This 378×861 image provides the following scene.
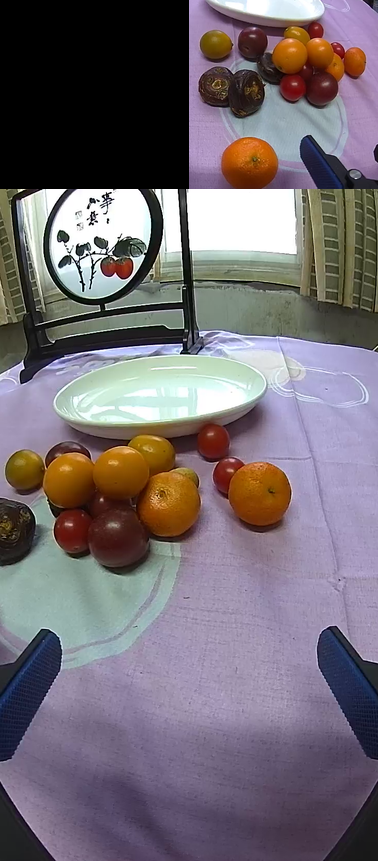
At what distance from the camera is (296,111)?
201mm

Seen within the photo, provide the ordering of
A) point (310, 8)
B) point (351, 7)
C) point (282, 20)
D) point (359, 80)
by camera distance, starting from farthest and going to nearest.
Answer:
point (351, 7), point (310, 8), point (359, 80), point (282, 20)

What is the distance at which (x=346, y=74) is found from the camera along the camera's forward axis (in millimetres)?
269

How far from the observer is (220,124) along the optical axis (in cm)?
16.5

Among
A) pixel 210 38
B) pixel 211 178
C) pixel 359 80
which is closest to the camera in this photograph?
pixel 211 178

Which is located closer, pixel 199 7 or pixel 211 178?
pixel 211 178

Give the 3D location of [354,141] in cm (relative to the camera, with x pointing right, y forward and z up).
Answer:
(9.1, 20.0, -5.6)

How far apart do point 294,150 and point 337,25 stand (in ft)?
1.018

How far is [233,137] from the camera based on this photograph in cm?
16.2

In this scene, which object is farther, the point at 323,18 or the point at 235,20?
the point at 323,18

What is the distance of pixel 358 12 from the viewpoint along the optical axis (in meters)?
0.454

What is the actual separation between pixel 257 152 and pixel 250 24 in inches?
8.85

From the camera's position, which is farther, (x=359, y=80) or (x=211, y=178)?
(x=359, y=80)

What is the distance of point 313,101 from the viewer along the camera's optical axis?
8.03 inches

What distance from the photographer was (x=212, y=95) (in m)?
0.164

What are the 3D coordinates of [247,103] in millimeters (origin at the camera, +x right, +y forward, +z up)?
(-34, 161, -8)

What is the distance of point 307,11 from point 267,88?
23.8 cm

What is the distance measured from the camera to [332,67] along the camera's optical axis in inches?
8.67

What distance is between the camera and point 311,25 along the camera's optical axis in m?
0.291

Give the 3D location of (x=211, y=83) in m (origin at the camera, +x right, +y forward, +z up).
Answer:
(-0.073, 0.167, 0.011)

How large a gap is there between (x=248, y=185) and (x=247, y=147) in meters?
0.030

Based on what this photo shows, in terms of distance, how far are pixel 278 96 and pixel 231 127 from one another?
67 mm

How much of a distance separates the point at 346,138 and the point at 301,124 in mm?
62
